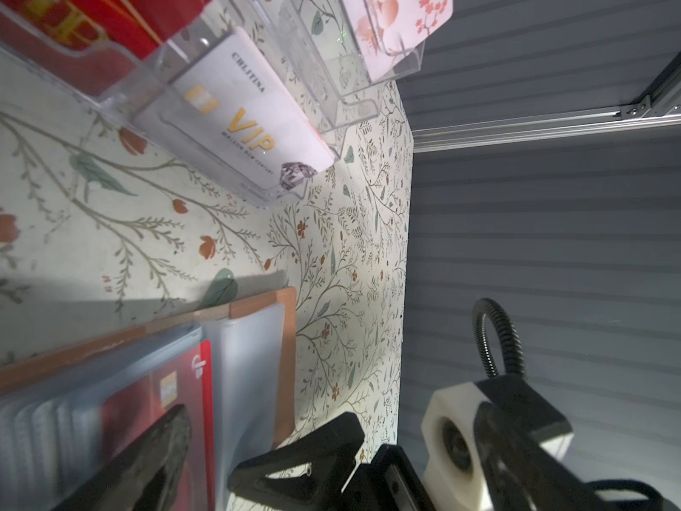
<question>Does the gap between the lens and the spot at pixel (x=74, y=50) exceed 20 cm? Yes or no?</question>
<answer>No</answer>
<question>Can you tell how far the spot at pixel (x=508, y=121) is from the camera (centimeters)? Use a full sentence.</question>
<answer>In camera coordinates, the spot at pixel (x=508, y=121) has a depth of 66.2 cm.</answer>
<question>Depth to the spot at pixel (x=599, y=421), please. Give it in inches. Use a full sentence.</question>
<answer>The z-distance from the camera to the spot at pixel (x=599, y=421) is 22.2 in.</answer>
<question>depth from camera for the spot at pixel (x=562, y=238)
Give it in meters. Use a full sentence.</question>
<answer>The spot at pixel (x=562, y=238) lies at roughly 0.619 m from the camera.</answer>
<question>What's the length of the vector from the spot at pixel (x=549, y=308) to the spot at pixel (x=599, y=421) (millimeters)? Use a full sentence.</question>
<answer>The segment joining the spot at pixel (x=549, y=308) and the spot at pixel (x=599, y=421) has a length of 207 mm.</answer>
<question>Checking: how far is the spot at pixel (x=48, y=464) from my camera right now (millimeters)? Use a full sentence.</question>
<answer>Along the camera's viewing axis, the spot at pixel (x=48, y=464) is 75 mm out.</answer>
